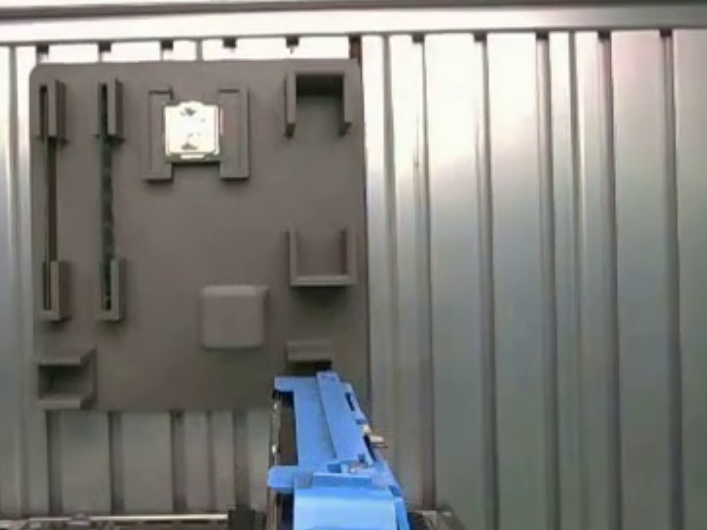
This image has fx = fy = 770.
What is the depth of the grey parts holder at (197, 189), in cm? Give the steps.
True size ≈ 21.5 cm
Opposite edges: (195, 63), (202, 408)
Apparent size = √((202 - 195)² + (408 - 63)²) = 345 px
Depth = focal length · true size / apparent size = 770 · 21.5 / 345 = 48.0 cm
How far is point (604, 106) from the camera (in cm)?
49.0
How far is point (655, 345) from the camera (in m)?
0.491
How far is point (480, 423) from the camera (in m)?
0.490
